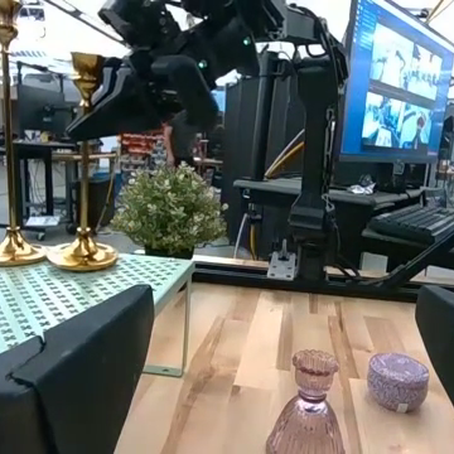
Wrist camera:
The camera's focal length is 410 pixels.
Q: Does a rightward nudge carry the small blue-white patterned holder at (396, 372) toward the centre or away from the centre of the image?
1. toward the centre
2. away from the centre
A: 2.
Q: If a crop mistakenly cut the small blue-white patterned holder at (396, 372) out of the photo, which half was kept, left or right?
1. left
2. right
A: 1.
